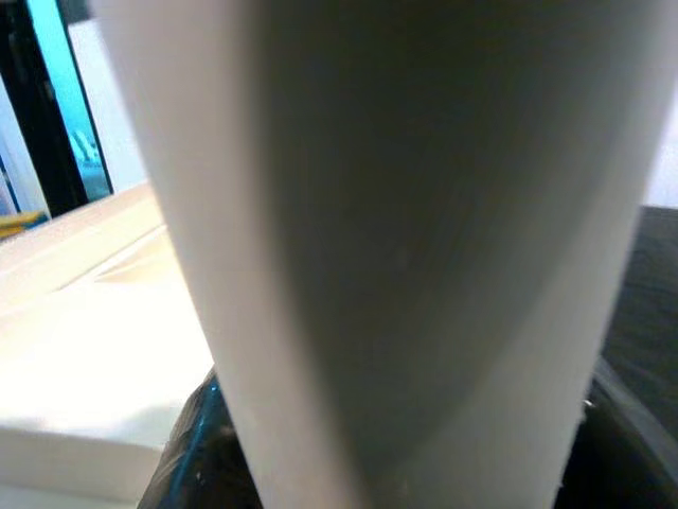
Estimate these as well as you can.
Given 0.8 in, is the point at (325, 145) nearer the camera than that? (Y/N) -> N
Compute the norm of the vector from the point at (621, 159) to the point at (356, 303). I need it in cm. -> Approximately 3.1 cm
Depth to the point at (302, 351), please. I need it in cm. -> Approximately 4.8 cm
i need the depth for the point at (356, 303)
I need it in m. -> Approximately 0.045 m
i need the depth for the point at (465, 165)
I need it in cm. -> Approximately 4.0 cm
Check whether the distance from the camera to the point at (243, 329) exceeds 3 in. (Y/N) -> N
